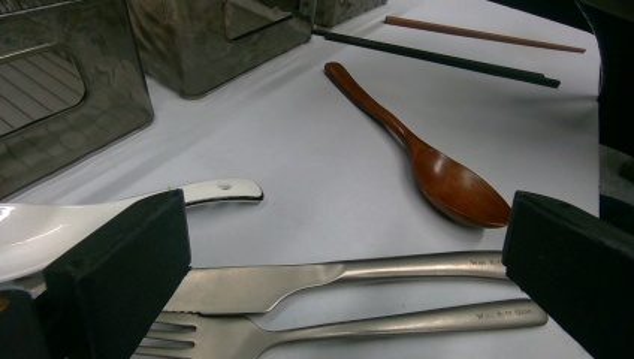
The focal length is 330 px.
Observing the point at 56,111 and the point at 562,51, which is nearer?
the point at 56,111

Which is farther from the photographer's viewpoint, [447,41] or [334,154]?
[447,41]

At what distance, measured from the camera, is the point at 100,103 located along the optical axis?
16.8 centimetres

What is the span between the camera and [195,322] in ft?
0.417

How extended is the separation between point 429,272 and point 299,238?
2.57 inches

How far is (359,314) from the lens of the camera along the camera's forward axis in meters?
0.140

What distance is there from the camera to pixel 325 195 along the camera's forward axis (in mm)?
185

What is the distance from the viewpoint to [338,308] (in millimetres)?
141

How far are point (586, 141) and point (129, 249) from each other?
329 mm

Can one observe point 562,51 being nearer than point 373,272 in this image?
No

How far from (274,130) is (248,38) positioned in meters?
0.077

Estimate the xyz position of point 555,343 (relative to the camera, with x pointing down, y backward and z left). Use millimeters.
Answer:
(73, -144, -107)

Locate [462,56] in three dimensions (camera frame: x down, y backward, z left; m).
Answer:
(-0.129, -0.338, -0.153)

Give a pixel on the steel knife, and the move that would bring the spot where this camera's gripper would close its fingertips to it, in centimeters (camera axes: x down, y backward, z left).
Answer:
(337,272), offset (3.5, -3.5, 0.0)

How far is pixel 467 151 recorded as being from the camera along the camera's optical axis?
232mm

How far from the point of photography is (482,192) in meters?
0.184

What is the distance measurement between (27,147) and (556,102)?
0.393 meters

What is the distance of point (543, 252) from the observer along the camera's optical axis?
0.071 m
